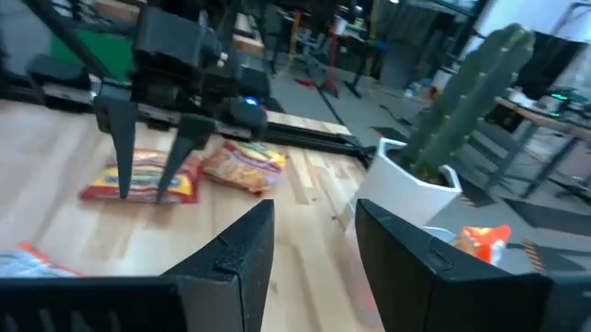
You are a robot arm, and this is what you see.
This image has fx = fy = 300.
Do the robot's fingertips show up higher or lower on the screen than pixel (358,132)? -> Lower
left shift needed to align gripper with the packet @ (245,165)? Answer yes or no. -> Yes
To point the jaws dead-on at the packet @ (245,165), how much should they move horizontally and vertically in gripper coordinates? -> Left 3.7 in; down 4.6 in
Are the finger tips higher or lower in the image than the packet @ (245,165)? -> Lower
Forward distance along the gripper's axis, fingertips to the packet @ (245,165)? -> 14.6 in
